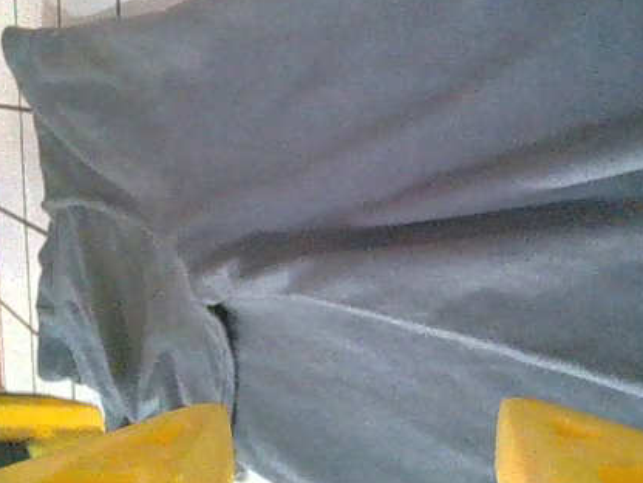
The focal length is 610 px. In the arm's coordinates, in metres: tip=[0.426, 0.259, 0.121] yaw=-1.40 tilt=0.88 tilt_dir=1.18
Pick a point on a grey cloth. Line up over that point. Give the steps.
Grey cloth: pixel (517, 154)
Spot straight below the gripper: (634, 318)
Error right in the image ≈ -0.034 m
Error up in the image ≈ 0.045 m
Image right, in the arm's axes = (cos(yaw), sin(yaw)) = (cos(-1.40), sin(-1.40)) = (0.170, -0.985)
Image up, in the arm's axes = (-sin(yaw), cos(yaw)) = (0.985, 0.170)
Move = error right × image right + error up × image up = -0.034 × (0.170, -0.985) + 0.045 × (0.985, 0.170) = (0.039, 0.041) m
Target = tip + move = (0.426, 0.259) + (0.039, 0.041) = (0.465, 0.300) m
Distance to move = √(0.039² + 0.041²) = 0.057 m
Lined up before moving (within 0.02 m)? 0.057 ≥ 0.02, so no
